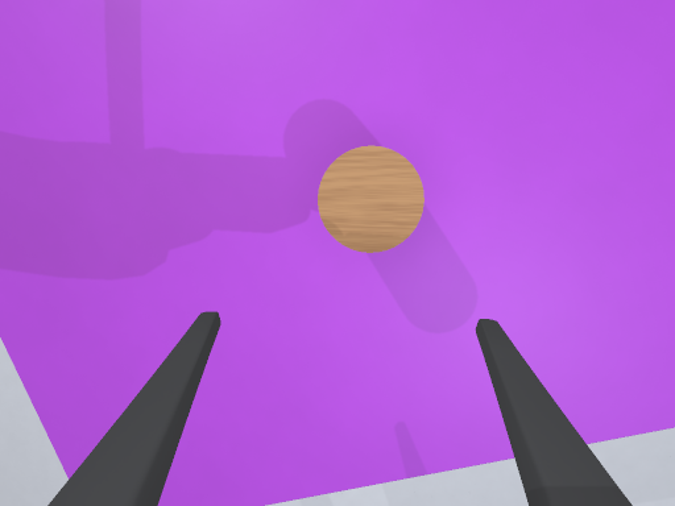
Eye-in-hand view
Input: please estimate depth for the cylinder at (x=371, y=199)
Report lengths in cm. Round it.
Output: The cylinder at (x=371, y=199) sits about 16 cm away.
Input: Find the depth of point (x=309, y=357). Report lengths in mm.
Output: Looks like 261 mm.
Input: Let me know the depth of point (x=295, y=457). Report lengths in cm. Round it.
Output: It's about 28 cm away.
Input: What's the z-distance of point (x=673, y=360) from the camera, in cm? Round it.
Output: 23 cm, roughly.
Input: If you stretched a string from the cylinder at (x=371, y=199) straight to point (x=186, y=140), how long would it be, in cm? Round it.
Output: Looks like 15 cm.
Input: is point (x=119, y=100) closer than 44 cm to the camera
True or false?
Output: true
